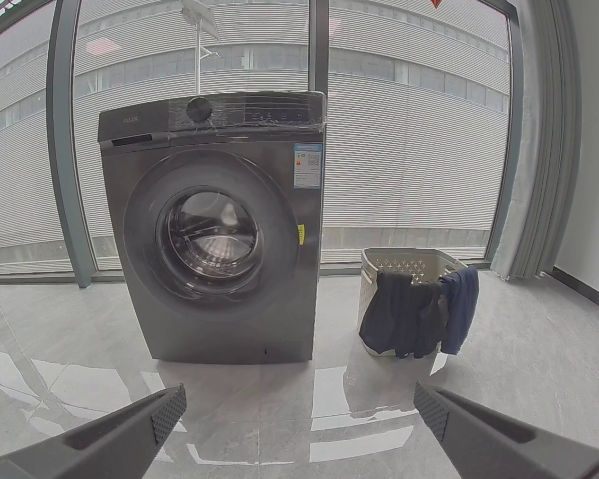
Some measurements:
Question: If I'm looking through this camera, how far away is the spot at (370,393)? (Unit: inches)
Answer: 26.4 inches

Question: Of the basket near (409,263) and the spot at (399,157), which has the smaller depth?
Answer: the basket near (409,263)

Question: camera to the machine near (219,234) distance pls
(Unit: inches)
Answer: 25.3 inches

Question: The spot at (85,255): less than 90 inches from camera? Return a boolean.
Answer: true

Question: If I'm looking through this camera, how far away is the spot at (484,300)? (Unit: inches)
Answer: 47.2 inches

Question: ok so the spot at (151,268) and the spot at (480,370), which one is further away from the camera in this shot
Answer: the spot at (480,370)

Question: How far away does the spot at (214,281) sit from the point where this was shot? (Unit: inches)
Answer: 27.1 inches

